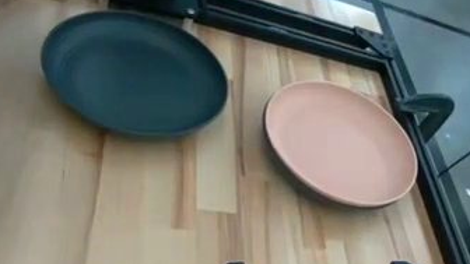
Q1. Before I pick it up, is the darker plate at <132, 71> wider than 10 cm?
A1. Yes.

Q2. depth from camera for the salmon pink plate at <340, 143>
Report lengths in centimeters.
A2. 59.0 cm.

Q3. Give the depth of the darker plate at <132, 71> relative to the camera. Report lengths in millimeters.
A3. 513 mm.

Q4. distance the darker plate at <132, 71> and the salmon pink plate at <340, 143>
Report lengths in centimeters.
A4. 26.8 cm.

